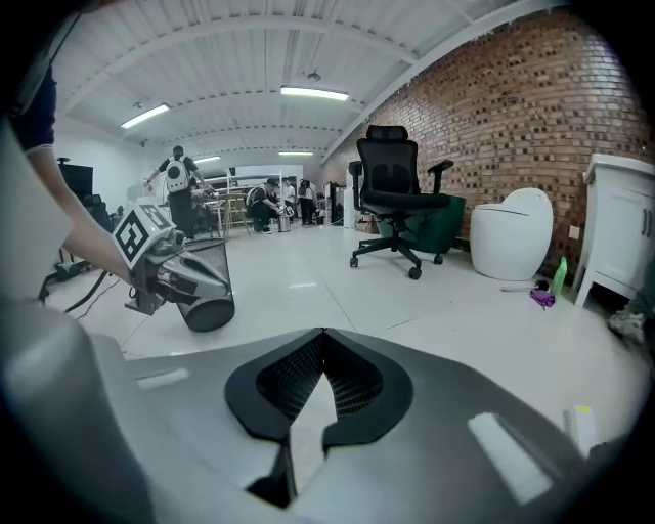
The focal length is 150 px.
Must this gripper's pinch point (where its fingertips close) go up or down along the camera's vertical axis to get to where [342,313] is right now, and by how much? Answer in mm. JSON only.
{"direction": "down", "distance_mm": 149}

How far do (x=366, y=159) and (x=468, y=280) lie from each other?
3.680 ft

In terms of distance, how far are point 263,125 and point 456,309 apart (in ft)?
17.296

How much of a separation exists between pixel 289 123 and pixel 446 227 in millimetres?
4586

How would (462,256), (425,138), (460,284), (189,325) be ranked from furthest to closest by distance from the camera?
(425,138) → (462,256) → (460,284) → (189,325)

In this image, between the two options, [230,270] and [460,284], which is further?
[230,270]

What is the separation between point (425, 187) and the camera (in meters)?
1.723

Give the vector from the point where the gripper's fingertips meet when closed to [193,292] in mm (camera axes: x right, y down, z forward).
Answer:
(-193, 2, 80)

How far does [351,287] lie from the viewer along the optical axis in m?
0.711

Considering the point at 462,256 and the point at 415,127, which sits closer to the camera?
the point at 462,256

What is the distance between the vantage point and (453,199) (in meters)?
1.012

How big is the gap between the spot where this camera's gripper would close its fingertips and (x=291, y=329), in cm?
39.0

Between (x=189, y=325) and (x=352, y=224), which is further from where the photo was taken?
(x=352, y=224)

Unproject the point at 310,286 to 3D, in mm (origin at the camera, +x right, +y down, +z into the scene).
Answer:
(-79, 146, 725)

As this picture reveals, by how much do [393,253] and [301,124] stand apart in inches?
176.03

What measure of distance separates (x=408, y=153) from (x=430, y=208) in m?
0.700

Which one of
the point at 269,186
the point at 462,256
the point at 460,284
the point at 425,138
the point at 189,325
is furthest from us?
the point at 269,186

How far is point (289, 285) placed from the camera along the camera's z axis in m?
0.737

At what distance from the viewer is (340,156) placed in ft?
13.553

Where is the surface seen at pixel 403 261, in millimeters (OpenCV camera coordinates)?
(553, 43, 1046)

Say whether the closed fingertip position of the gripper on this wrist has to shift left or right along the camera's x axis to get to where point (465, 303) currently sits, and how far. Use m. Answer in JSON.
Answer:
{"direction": "right", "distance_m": 0.576}

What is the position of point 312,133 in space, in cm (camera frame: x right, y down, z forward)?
(-45.0, -380.2, 406.4)

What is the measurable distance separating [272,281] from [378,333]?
57.2 centimetres

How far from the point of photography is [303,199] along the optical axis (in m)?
4.208

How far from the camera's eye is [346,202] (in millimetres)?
3147

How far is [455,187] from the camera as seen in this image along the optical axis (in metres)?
1.315

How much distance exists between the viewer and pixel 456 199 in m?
1.005
